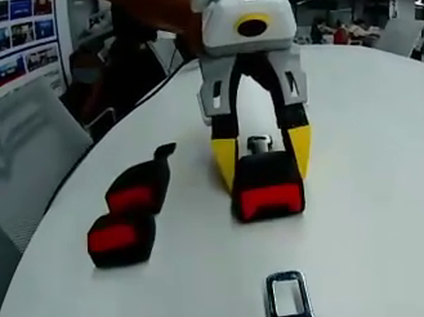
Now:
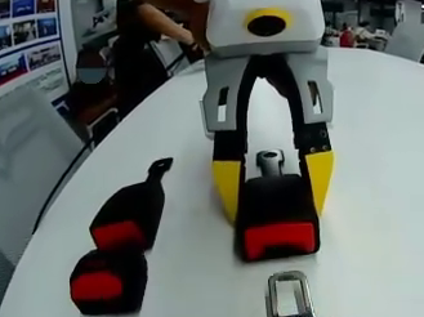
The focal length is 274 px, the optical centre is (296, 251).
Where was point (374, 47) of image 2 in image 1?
[368, 43]
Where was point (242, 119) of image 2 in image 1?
[234, 106]
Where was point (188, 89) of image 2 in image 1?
[186, 85]
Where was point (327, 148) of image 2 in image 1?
[306, 123]
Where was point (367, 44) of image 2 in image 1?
[361, 41]
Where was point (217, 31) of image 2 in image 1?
[211, 34]
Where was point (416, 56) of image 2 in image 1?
[407, 51]
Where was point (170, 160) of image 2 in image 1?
[174, 145]
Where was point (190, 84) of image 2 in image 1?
[187, 80]
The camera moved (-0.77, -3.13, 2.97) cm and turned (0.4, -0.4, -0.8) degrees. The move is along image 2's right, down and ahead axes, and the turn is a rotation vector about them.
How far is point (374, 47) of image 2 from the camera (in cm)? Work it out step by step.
In image 1: (368, 43)
Lens distortion: too large to triangulate
Depth by eye ~ 339.4 cm
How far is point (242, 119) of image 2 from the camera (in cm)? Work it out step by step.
In image 1: (234, 106)
Lens distortion: too large to triangulate
Depth by eye ~ 18.2 cm
